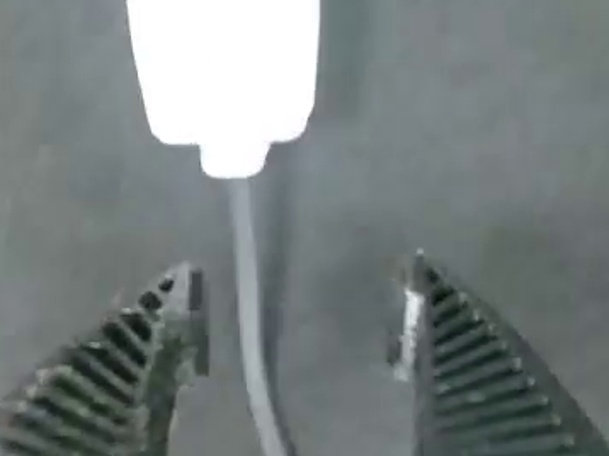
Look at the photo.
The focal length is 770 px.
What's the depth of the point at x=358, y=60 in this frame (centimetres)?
14.6 cm
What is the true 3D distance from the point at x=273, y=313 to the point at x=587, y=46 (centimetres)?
8.7 cm
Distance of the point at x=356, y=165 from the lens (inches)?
6.2 in
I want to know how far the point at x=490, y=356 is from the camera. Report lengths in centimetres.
10.6 cm
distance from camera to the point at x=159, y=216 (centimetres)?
16.5 cm
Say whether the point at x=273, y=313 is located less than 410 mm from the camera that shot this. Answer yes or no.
yes
